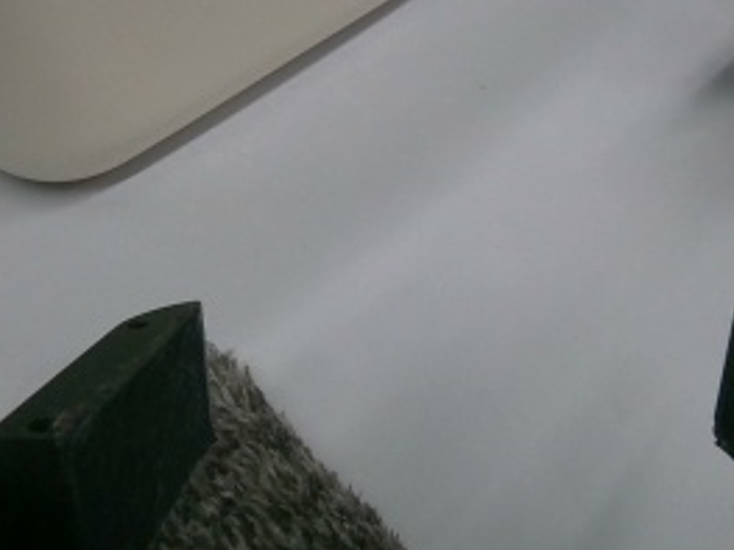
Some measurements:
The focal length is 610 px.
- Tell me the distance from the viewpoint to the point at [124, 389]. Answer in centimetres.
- 7.1 centimetres, roughly.
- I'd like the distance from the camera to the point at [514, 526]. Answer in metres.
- 0.139 metres or so.
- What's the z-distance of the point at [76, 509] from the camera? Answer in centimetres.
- Looks like 6.2 centimetres.
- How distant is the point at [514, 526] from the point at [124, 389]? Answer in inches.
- It comes to 4.1 inches.
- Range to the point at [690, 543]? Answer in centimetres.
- Looks like 13.5 centimetres.
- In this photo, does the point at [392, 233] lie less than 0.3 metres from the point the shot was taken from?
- yes
